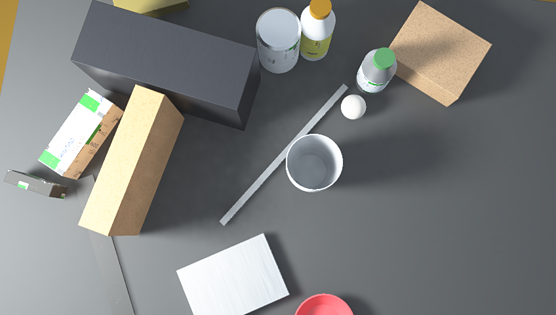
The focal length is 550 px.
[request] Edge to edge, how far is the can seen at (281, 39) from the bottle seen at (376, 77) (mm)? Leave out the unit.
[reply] 100
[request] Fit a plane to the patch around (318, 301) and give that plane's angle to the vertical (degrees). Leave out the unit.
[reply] 40
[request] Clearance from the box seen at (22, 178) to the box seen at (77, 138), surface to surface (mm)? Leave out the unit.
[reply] 18
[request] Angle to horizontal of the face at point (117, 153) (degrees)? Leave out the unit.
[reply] 0
